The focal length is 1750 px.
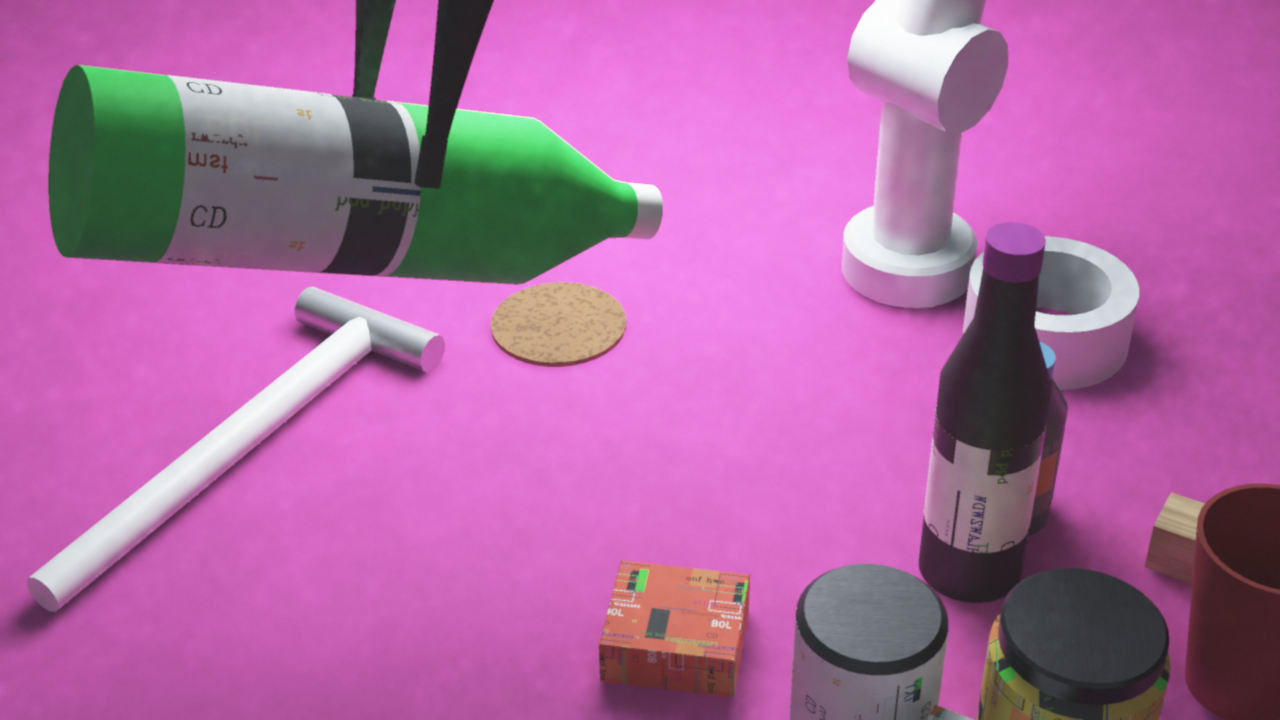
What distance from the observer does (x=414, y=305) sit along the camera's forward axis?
4.084 feet

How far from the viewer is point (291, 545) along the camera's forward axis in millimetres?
1051

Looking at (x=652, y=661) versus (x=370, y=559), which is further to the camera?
(x=370, y=559)

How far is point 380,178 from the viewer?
32.79 inches

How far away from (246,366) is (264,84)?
1.316ft

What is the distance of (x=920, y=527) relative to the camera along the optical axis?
3.463ft

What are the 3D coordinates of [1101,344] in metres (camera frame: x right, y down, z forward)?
(0.301, -0.010, 1.142)

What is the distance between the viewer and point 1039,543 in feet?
3.422

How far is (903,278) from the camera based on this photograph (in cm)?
121.4

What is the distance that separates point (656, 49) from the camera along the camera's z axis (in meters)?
1.548

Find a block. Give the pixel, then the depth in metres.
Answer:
(1174,538), 1.003 metres

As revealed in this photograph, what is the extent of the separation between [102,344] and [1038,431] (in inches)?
25.56

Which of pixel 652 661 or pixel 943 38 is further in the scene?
pixel 943 38

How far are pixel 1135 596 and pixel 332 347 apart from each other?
55.5cm

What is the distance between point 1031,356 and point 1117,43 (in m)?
0.721

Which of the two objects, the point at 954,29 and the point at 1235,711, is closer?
the point at 1235,711

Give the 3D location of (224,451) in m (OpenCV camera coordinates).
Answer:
(-0.259, 0.057, 1.089)

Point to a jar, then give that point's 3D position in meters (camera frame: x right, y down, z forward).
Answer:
(1076, 651), at (0.208, 0.139, 0.835)

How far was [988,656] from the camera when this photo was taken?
34.13 inches
